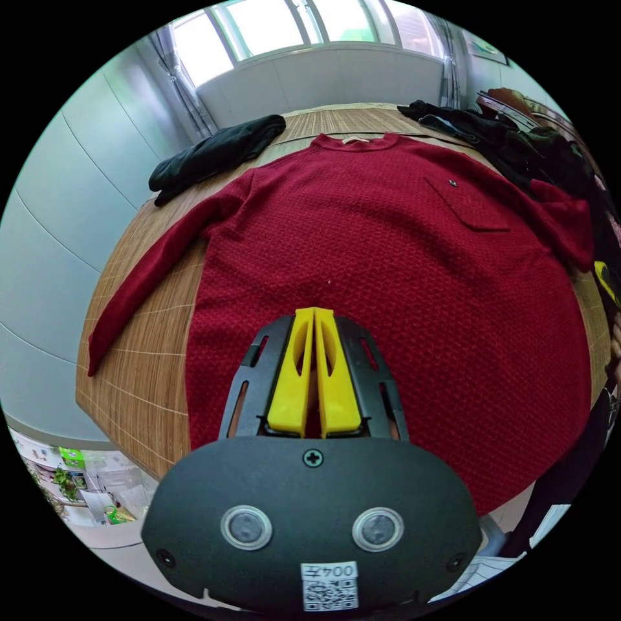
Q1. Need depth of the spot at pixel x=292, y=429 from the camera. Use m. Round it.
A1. 0.06 m

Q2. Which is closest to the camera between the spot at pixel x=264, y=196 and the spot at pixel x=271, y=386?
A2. the spot at pixel x=271, y=386

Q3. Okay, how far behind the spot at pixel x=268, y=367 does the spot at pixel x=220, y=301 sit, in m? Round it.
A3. 0.10 m

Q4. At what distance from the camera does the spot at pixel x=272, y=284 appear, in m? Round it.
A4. 0.18 m

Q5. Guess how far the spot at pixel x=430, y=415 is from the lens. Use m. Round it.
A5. 0.11 m

